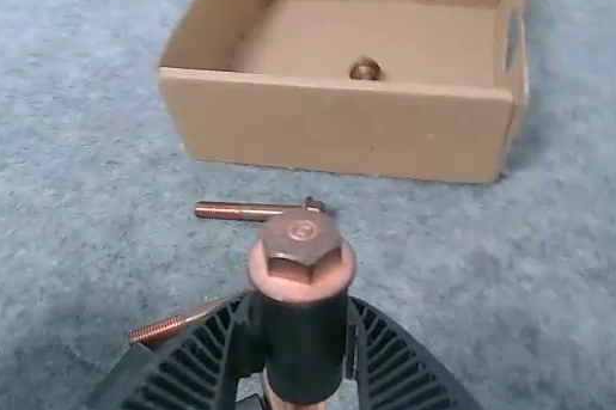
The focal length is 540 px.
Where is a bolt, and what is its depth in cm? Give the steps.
Location: (226, 210)
Edges: (195, 213), (324, 207)
Size in pixels = √((324 - 195)² + (213 - 207)²) = 129 px
Real size ≈ 7.5 cm
Depth = focal length · real size / size in pixels = 540 · 7.5 / 129 = 31.4 cm
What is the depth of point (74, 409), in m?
0.252
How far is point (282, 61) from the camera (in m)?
0.388
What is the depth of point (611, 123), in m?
0.332
